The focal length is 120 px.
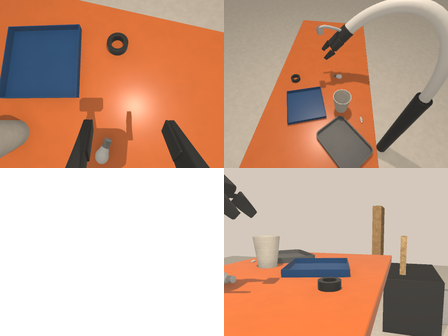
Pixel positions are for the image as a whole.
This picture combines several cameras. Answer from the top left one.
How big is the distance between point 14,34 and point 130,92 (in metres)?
0.34

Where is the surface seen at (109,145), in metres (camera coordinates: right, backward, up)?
(-0.005, -0.254, -0.129)

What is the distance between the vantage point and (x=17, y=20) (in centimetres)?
33.3

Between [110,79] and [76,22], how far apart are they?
183mm

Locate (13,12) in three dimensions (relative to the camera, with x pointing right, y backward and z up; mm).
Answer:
(-277, -338, 200)

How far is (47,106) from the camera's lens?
11.37 inches

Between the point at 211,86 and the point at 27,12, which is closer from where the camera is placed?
the point at 211,86

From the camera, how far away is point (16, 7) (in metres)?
0.34

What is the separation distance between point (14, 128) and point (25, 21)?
0.920 feet

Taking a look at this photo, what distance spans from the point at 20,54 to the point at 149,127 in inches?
14.59

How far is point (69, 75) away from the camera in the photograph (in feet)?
0.97

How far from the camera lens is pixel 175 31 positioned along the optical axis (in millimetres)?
309

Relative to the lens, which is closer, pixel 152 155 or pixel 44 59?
pixel 152 155

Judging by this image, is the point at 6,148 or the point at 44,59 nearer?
the point at 6,148

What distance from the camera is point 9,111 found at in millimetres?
290

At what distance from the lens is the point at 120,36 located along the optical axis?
293 millimetres

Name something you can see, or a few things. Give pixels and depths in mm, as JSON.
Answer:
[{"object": "bulb", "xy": [103, 151], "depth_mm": 243}, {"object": "tray", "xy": [41, 62], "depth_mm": 306}]

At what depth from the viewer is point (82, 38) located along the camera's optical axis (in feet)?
1.04
